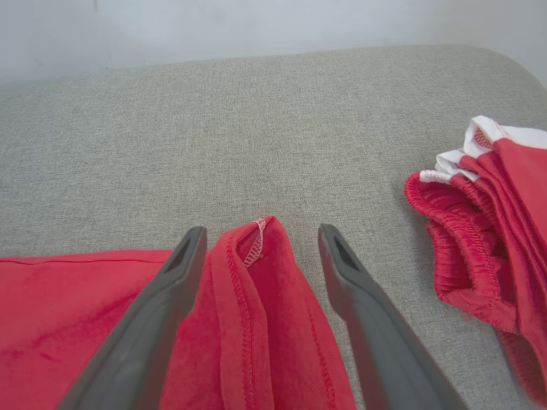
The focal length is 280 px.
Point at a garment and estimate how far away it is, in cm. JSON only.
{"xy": [525, 198], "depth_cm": 13.2}
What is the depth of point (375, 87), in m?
0.246
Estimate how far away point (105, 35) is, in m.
0.368
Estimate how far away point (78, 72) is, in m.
0.405
